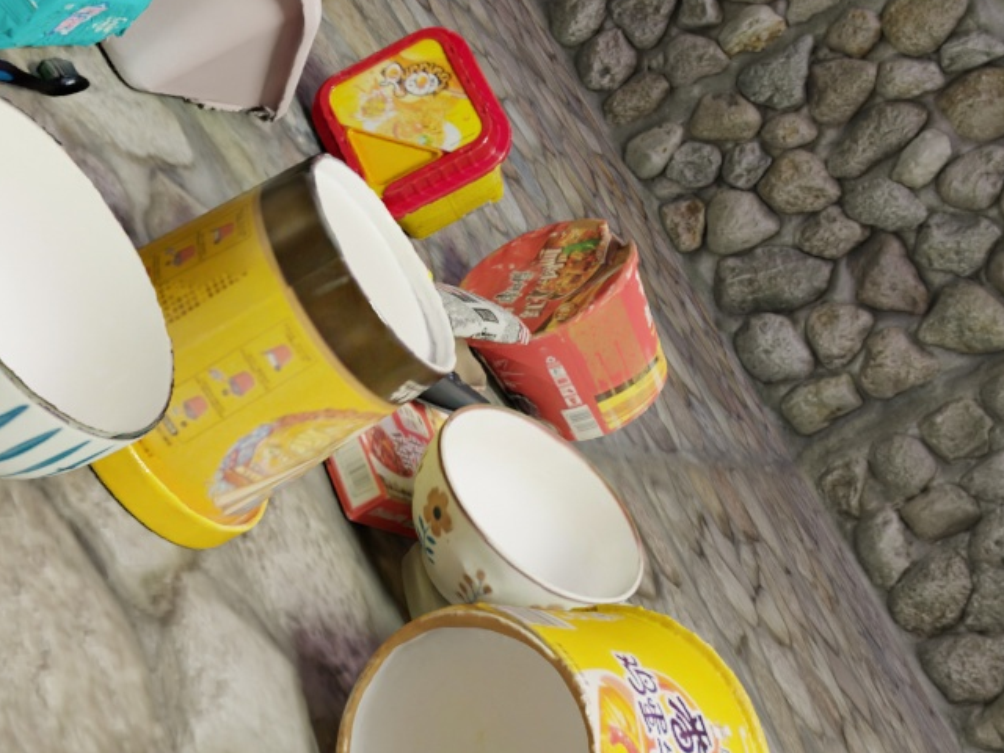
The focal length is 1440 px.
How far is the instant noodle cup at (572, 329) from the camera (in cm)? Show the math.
Edges: (538, 227), (594, 439)
True size ≈ 15.4 cm
Size in pixels = √((594 - 538)² + (439 - 227)²) = 219 px
Distance = focal length · true size / size in pixels = 1440 · 15.4 / 219 = 101.3 cm
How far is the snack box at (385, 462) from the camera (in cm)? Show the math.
Edges: (410, 403), (377, 529)
True size ≈ 6.7 cm
Size in pixels = √((410 - 377)² + (529 - 403)²) = 130 px
Distance = focal length · true size / size in pixels = 1440 · 6.7 / 130 = 74.2 cm
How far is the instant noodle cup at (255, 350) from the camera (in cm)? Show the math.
Edges: (94, 469), (402, 228)
True size ≈ 14.5 cm
Size in pixels = √((402 - 94)² + (469 - 228)²) = 391 px
Distance = focal length · true size / size in pixels = 1440 · 14.5 / 391 = 53.4 cm
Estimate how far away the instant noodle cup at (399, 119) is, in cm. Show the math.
Edges: (372, 54), (462, 218)
True size ≈ 12.9 cm
Size in pixels = √((462 - 372)² + (218 - 54)²) = 187 px
Distance = focal length · true size / size in pixels = 1440 · 12.9 / 187 = 99.3 cm
